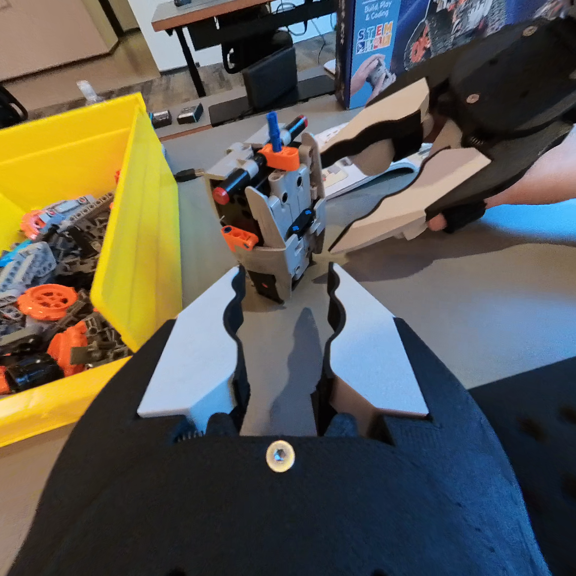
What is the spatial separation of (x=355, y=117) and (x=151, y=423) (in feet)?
0.718

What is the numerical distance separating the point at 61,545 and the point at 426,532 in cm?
6.0

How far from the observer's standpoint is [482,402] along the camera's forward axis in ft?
0.422

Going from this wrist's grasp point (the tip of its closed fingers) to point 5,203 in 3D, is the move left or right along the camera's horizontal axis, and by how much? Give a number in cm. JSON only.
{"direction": "left", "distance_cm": 33.3}

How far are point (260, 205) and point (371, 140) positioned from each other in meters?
0.124

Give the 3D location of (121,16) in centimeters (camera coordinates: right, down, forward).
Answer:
(-332.2, -539.3, 480.8)

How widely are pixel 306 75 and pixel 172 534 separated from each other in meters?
0.695

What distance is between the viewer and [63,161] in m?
0.279

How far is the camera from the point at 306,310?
0.197 m

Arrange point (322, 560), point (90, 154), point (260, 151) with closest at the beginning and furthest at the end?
point (322, 560)
point (260, 151)
point (90, 154)

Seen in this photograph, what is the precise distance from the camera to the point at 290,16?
124.3 cm

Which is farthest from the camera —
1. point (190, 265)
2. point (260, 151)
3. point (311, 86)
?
point (311, 86)

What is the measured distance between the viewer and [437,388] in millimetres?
67

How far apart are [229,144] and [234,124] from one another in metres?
0.069

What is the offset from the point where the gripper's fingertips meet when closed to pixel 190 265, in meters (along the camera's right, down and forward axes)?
(-0.098, -0.008, 0.092)

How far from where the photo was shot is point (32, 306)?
19.6cm

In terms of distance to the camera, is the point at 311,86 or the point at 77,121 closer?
the point at 77,121

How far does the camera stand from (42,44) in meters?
4.452

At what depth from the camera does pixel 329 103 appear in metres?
0.419

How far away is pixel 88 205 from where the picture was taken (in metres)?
0.273

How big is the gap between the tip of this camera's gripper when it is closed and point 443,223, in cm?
12.1

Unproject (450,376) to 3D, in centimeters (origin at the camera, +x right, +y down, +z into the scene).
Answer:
(4.7, 2.6, 7.0)

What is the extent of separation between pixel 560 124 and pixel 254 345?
21.8cm

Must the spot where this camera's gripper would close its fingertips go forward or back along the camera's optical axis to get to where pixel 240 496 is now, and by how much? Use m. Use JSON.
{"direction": "back", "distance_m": 0.108}

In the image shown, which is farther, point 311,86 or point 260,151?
point 311,86

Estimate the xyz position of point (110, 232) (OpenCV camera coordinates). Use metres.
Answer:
(-0.090, -0.028, 0.122)

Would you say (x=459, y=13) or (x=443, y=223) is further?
(x=459, y=13)
